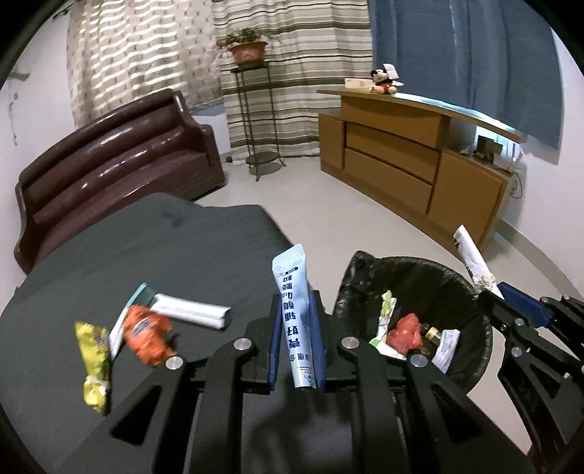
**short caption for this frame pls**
Robot gripper sorting wrappers into a bin

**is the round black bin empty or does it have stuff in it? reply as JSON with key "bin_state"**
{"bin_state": "has items in it"}

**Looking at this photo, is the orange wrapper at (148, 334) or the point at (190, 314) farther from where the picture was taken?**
the point at (190, 314)

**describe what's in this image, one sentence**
A robot gripper holds a white and blue wrapper over a dark table with several other wrappers on it, next to a round black bin holding more wrappers, in a room with a dark red sofa, a plant on a stand and a wooden cabinet.

